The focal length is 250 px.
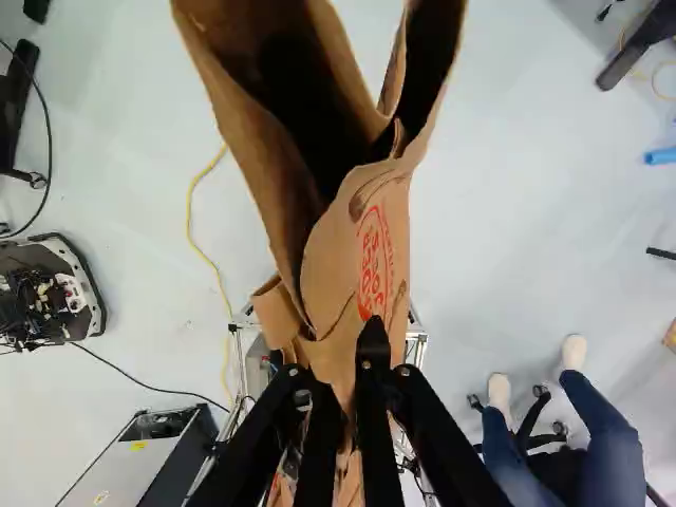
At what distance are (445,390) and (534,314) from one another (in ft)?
2.059

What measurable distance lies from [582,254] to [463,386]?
897 millimetres

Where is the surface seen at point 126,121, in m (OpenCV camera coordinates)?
(-0.940, -0.606, 1.037)

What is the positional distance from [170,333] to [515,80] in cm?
197.7

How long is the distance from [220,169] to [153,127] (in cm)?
31.5

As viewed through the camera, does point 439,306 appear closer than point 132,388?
Yes

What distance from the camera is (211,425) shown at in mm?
1501

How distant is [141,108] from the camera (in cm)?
101.9

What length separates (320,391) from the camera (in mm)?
114

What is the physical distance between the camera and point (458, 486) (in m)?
0.081

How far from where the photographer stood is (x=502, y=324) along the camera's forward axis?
128.9cm

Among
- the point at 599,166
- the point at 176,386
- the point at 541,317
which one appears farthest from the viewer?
the point at 176,386

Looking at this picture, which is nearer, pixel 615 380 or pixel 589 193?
pixel 589 193

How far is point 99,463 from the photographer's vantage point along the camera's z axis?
120.1cm

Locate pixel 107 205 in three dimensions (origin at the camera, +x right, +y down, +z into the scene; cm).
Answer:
(-112.4, -27.8, 115.0)

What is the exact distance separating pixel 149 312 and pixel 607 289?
232.7 centimetres

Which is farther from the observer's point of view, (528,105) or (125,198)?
(125,198)

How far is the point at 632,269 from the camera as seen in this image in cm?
116.7

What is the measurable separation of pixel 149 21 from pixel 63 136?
63.6 cm

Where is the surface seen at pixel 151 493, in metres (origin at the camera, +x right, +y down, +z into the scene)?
(-0.864, 1.006, 1.059)

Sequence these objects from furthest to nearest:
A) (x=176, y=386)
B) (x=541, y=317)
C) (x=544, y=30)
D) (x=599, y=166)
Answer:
(x=176, y=386), (x=541, y=317), (x=599, y=166), (x=544, y=30)

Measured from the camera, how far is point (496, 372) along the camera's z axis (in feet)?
4.518

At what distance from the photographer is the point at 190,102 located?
1.008 meters
